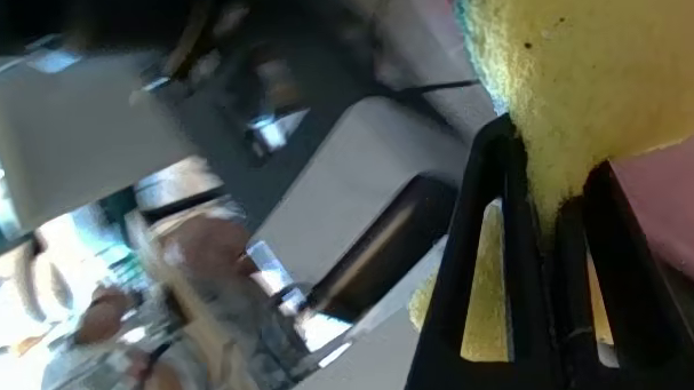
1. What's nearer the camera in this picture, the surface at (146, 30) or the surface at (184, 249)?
surface at (146, 30)
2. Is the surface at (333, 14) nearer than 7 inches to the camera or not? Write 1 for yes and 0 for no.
0
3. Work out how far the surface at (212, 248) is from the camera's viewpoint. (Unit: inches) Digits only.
66.3
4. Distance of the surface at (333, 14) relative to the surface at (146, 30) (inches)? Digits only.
4.2
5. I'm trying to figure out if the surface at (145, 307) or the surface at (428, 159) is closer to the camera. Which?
surface at (428, 159)
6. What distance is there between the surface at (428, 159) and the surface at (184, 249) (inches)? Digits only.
53.2
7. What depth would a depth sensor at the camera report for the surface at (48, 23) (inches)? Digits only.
15.6
